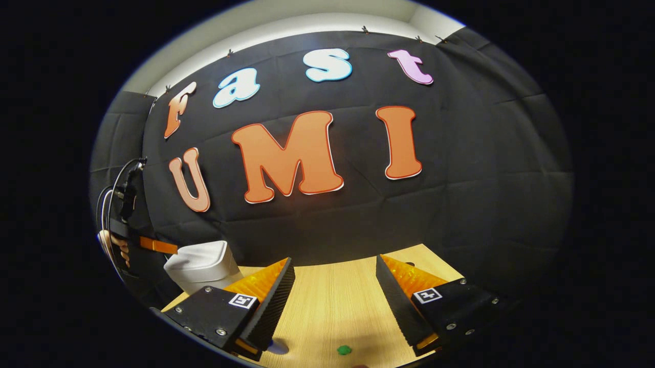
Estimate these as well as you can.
the depth at the desktop at (332,312)? Tell me briefly. 0.329m.
Let me know the depth of the spot at pixel (387,281). Tell me briefly. Maybe 0.103m.
Between the spot at pixel (202,110) and the spot at pixel (459,262), which is at greater depth? Tell me briefly. The spot at pixel (459,262), I'd say.
Tell me the distance from the viewpoint to the spot at pixel (267,256). Tell me briefly. 0.614m or so.
Work out how far the spot at pixel (271,96) is from the camera's viewpoint. Tell me briefly. Roughly 0.482m from the viewpoint.
Please verify whether the lens is less than 0.3m from the spot at pixel (304,256). no
Work out how far the spot at pixel (367,188) is from the camera's viewpoint. Tell me briefly. 0.561m or so.
